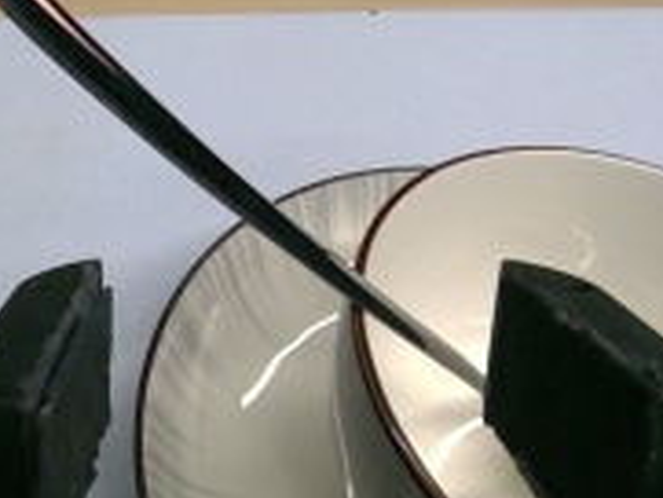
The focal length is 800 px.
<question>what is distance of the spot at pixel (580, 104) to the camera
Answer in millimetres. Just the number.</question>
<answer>353</answer>
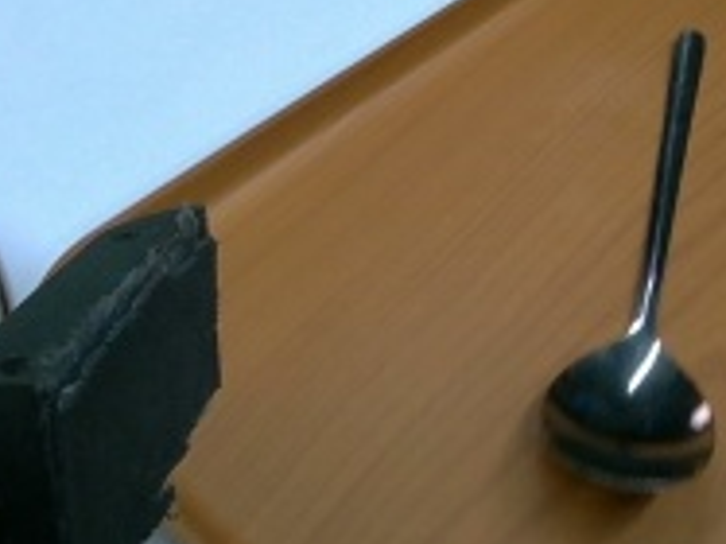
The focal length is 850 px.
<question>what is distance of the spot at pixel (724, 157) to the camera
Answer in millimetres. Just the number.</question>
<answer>245</answer>
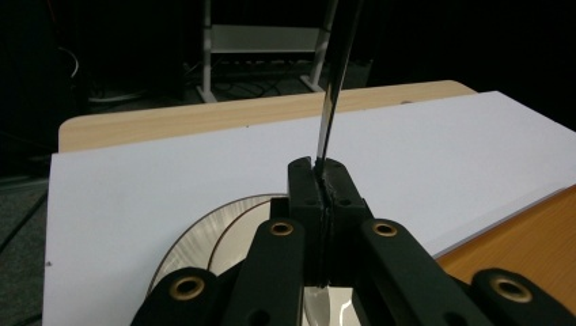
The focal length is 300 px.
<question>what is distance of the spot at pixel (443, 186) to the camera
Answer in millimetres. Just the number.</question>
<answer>358</answer>
